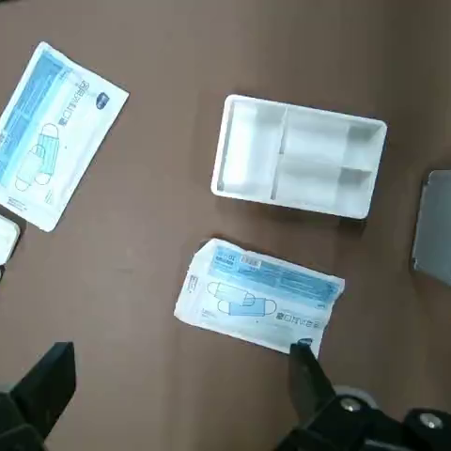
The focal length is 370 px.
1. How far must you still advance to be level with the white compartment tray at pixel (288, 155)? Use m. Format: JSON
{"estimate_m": 0.415}
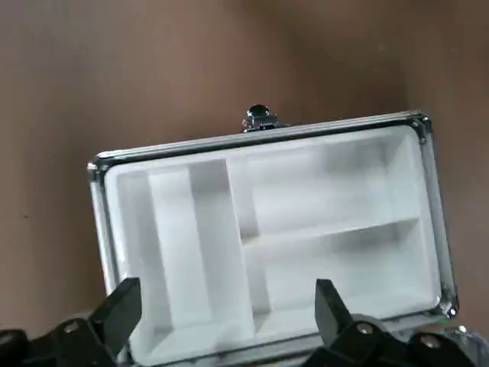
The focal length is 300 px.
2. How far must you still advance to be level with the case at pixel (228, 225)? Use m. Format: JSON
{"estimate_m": 0.085}
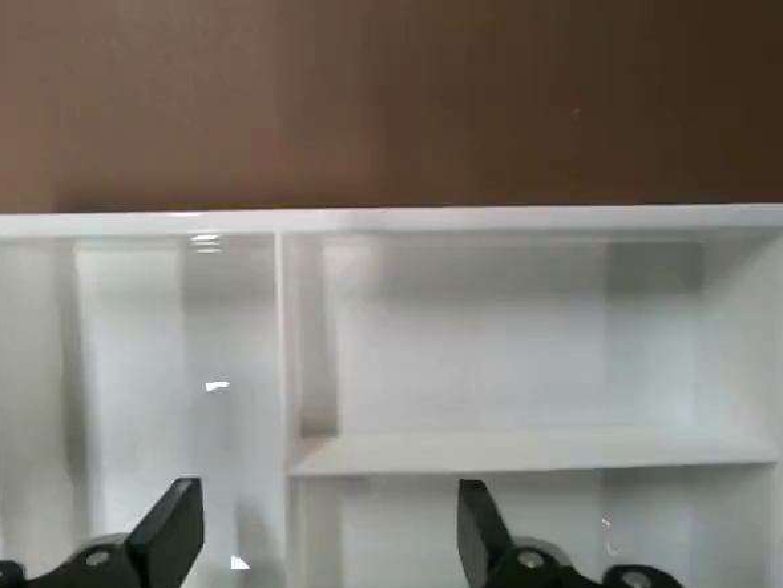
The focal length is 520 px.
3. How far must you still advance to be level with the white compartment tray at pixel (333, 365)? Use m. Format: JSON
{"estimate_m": 0.021}
